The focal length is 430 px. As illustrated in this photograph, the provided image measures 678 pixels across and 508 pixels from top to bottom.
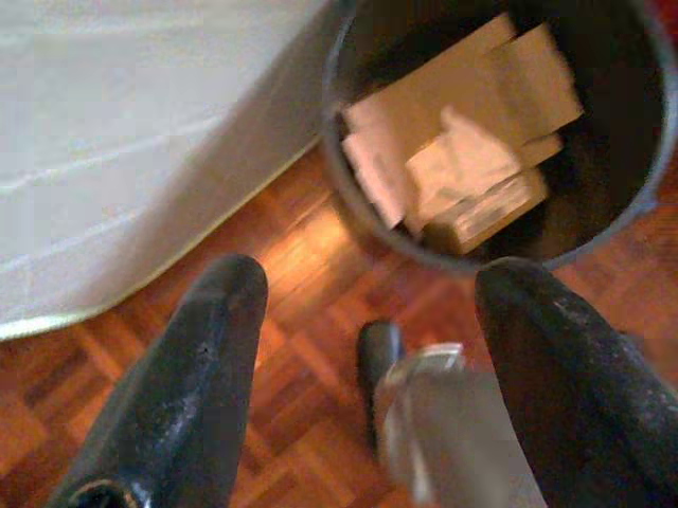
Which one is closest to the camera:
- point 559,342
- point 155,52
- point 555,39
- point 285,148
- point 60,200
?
point 559,342

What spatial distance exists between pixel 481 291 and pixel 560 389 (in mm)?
34

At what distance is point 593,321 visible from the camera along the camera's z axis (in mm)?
70

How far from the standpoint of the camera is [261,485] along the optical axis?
0.62 meters

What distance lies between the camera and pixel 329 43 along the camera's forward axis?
455 mm

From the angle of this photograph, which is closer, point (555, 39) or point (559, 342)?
point (559, 342)

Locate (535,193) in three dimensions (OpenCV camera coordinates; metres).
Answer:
(0.219, -0.071, 0.470)

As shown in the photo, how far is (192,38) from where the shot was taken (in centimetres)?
31.3

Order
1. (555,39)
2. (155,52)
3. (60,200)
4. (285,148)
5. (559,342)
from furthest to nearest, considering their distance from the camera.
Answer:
(285,148), (555,39), (60,200), (155,52), (559,342)

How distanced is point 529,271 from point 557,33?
43.8 cm

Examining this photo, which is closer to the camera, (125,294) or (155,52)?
(155,52)

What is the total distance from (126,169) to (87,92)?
116 mm

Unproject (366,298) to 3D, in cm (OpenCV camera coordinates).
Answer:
(4.2, 6.3, 63.6)

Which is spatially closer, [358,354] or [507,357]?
[507,357]

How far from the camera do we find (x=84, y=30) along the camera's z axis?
0.811 ft

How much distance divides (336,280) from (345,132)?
25.3 centimetres

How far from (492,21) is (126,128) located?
37.6 cm

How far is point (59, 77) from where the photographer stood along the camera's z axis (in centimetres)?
26.2

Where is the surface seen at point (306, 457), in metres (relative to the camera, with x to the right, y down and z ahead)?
(-0.045, 0.294, 0.624)

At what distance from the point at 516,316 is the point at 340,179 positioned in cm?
33.6

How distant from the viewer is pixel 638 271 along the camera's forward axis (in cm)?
63.8

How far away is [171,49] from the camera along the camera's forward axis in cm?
30.7

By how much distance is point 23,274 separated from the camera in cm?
42.4
